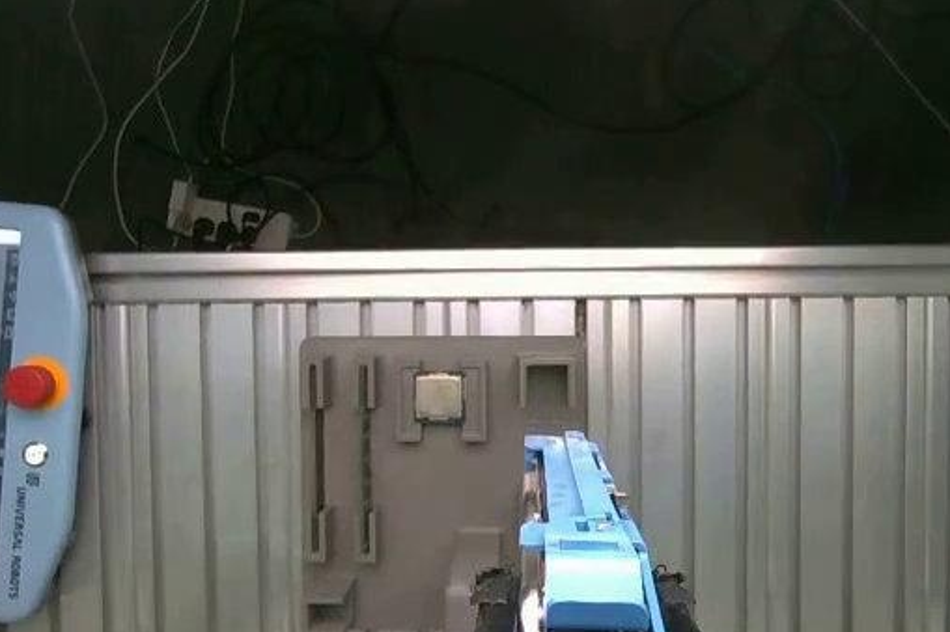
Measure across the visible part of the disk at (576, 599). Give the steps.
Actual size ≈ 2.6 cm
Opposite edges: (519, 599), (659, 599)
Size in the image = 659 - 519 = 140 px
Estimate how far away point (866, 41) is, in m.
1.353
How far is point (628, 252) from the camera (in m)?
0.542
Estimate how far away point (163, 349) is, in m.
0.541
